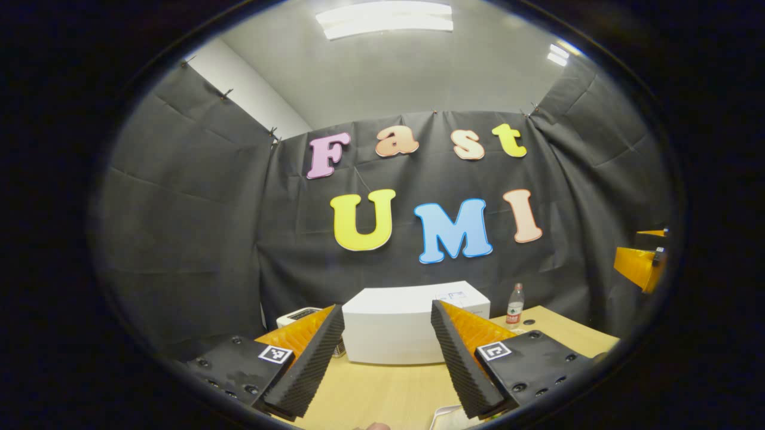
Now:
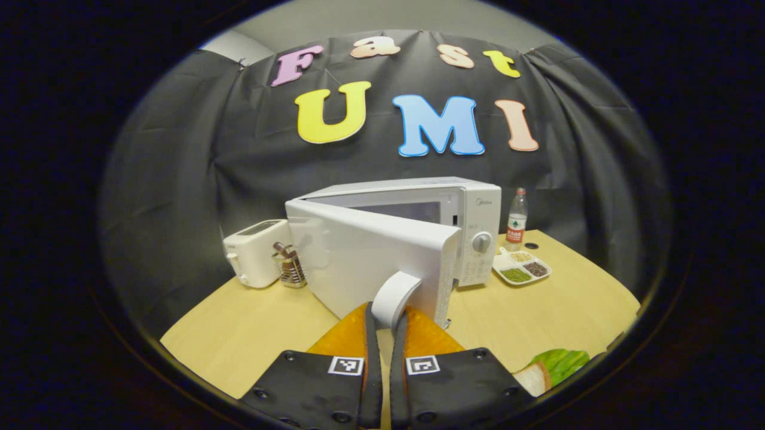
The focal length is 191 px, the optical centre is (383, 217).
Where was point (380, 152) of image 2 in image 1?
[404, 259]
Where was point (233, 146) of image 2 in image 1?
[274, 234]
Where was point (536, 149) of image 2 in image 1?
[540, 236]
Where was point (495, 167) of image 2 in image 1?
[502, 260]
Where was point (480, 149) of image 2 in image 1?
[489, 249]
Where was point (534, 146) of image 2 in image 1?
[538, 233]
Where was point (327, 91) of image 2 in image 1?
[358, 197]
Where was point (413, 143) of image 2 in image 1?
[431, 251]
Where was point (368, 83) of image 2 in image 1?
[393, 192]
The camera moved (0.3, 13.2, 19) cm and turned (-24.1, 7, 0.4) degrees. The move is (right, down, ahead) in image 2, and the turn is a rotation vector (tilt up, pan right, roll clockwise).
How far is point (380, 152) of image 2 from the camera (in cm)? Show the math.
Same point in image 1: (404, 259)
Lens distortion: too large to triangulate
Estimated depth ~ 70.3 cm
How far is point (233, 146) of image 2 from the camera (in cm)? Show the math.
Same point in image 1: (274, 234)
Lens distortion: too large to triangulate
Estimated depth ~ 67.1 cm
